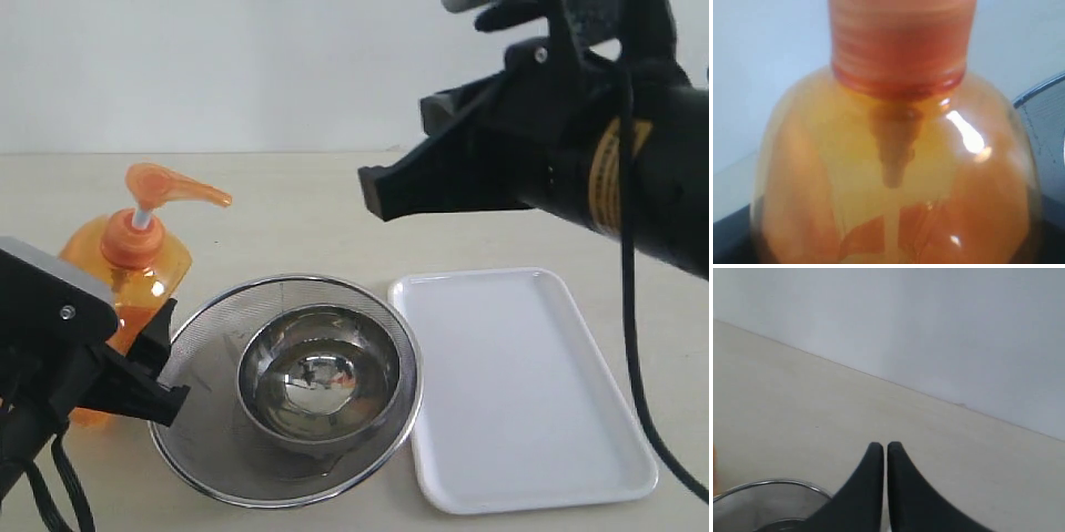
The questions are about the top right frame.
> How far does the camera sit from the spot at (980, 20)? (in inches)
~21.5 in
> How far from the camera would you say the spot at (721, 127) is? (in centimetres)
~49.0 cm
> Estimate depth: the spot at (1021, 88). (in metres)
~0.348 m
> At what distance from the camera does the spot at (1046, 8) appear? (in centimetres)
~46.7 cm
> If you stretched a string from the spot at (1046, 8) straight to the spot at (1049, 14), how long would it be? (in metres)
~0.028 m
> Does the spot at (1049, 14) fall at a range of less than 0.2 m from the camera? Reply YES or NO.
NO
